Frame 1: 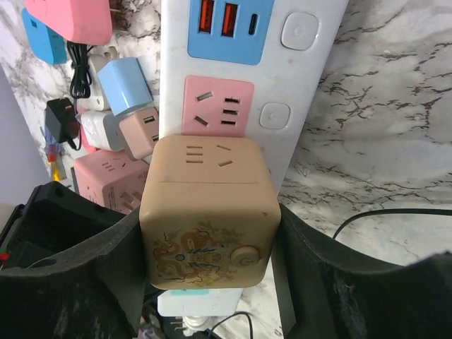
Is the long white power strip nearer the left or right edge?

right

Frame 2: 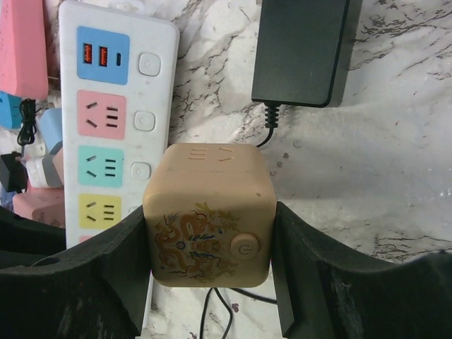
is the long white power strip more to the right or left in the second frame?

left

